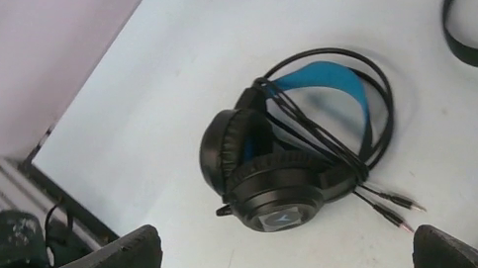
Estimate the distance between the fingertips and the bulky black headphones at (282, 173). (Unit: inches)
10.0 inches
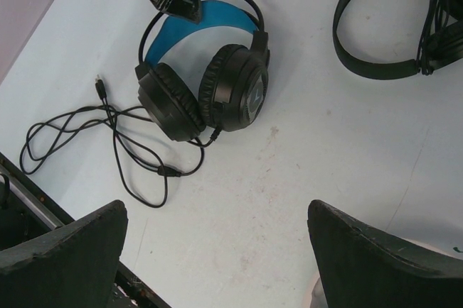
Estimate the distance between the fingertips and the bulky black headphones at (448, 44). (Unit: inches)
12.4 inches
